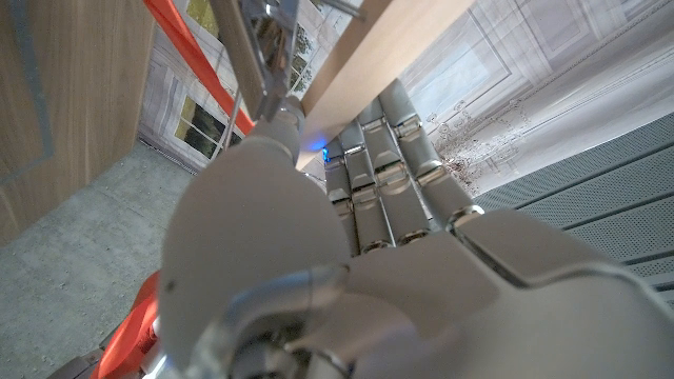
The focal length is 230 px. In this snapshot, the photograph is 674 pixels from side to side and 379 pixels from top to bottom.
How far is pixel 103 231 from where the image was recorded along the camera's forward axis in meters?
0.67

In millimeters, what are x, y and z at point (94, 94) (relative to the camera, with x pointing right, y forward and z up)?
(-502, 495, 196)

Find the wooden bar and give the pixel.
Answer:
(368, 58)

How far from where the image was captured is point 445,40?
1.416 feet

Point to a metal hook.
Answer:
(258, 47)

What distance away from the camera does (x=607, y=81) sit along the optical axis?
0.41 meters

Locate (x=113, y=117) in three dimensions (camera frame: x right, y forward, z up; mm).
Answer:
(-560, 600, 183)

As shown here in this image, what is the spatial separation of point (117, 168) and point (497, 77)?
107.0cm

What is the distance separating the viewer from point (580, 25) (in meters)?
0.38

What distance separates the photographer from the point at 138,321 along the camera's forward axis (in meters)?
0.24

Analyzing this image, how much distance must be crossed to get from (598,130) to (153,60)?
1.02 metres

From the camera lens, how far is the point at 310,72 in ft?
1.72

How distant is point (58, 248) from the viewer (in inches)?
23.74

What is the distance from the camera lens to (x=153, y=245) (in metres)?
0.73

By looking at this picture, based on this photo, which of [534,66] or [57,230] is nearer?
[534,66]

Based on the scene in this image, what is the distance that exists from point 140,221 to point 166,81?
0.41 metres

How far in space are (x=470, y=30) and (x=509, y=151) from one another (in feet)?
0.90

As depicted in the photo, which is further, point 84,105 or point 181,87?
point 181,87

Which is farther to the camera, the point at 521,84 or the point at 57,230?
the point at 57,230
